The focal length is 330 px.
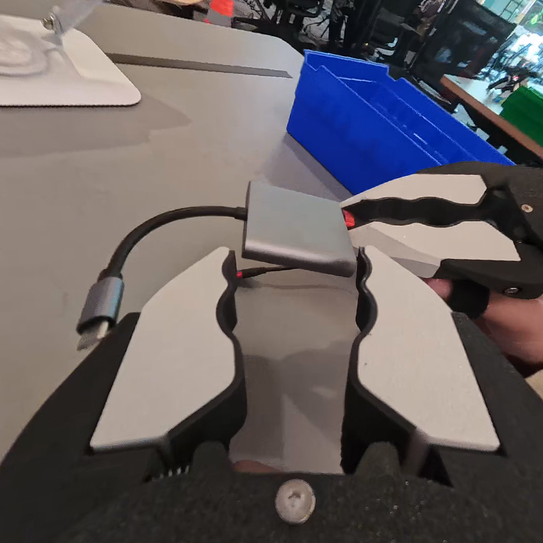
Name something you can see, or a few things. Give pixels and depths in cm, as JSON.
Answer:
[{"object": "blue divided bin", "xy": [374, 137], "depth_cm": 37.0}, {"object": "hub", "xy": [294, 226], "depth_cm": 15.4}]

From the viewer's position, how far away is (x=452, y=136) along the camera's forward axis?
0.49m

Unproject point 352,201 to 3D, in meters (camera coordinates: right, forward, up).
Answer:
(0.048, 0.188, 0.040)

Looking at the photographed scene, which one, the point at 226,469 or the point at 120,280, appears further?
the point at 120,280

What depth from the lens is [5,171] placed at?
0.875ft

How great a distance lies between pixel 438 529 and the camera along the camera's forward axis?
0.04 meters

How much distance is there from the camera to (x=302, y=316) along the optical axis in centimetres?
27.3

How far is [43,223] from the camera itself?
0.817ft

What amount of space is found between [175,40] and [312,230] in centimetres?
53.9

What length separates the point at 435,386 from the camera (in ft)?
0.22

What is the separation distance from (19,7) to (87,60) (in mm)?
122

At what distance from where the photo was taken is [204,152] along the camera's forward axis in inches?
14.70

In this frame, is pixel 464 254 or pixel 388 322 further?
pixel 464 254

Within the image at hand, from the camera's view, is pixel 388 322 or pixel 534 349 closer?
pixel 388 322

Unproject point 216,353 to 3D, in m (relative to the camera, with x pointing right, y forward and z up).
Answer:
(-0.013, 0.080, -0.020)

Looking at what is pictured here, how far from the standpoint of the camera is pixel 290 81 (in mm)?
615

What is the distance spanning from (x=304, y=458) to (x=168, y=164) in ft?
0.94

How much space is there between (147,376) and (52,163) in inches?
11.15
